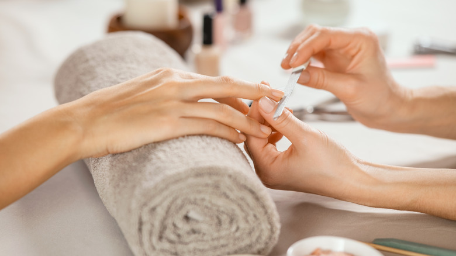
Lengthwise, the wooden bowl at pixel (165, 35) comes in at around 0.095 m.
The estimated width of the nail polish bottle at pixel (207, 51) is 0.025 m.
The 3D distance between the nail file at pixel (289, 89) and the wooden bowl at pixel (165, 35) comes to 0.295 m.
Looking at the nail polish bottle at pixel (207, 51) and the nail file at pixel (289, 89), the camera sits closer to the nail file.
